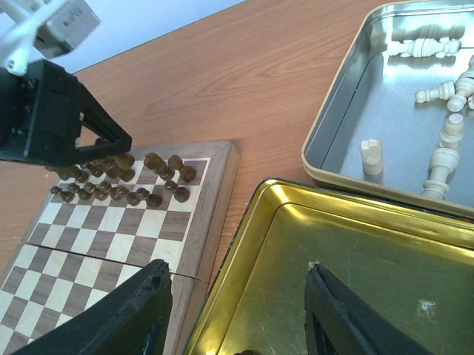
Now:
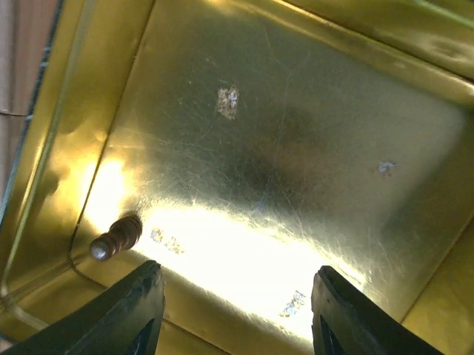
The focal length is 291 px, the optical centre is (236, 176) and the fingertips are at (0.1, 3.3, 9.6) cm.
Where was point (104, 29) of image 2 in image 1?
[251, 232]
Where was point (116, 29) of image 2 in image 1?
[255, 233]
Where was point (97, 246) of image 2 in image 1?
out of view
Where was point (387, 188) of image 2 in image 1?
[434, 321]
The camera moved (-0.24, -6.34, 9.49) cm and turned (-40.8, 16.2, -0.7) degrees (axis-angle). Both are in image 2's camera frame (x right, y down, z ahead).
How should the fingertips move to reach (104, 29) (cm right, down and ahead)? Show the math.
In image 1: (251, 232)
Lens distortion: small
Without the rotation = (251, 232) rotated by (40.8, -16.2, 0.7) degrees = (160, 5)
Shift in x = 160 - 104 = 56 px
Pixels from centre = 160 - 236 = -76 px
Depth = (focal length · move right - pixels from centre · move ahead) / shift = (291 · (-0.24) - (-76) · 9.49) / 56 = (-69.84 - (-721.24)) / 56 = 651.4 / 56 = 11.6 cm
Right of the camera = (x - centre x) · depth / focal length = (104 - 236) · 11.6 / 291 = -5.3 cm
Down from the camera = (y - centre y) · depth / focal length = (29 - 176) · 11.6 / 291 = -5.9 cm
From the fingertips = (right, down, depth) - fingertips = (-5.3, -5.9, 11.6) - (0.1, 3.3, 9.6) = (-5.4, -9.2, 2.0) cm
Between the fingers? no
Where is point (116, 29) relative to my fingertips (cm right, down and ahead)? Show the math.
In image 1: (255, 233)
Lens distortion: small
Without the rotation = (255, 233) rotated by (40.8, -16.2, 0.7) degrees = (165, 6)
Shift in x = 165 - 116 = 49 px
Pixels from centre = 165 - 236 = -71 px
Depth = (focal length · move right - pixels from centre · move ahead) / shift = (291 · (-0.24) - (-71) · 9.49) / 49 = (-69.84 - (-673.79)) / 49 = 603.95 / 49 = 12.3 cm
Right of the camera = (x - centre x) · depth / focal length = (116 - 236) · 12.3 / 291 = -5.1 cm
Down from the camera = (y - centre y) · depth / focal length = (29 - 176) · 12.3 / 291 = -6.2 cm
From the fingertips = (right, down, depth) - fingertips = (-5.1, -6.2, 12.3) - (0.1, 3.3, 9.6) = (-5.2, -9.5, 2.7) cm
Between the fingers? no
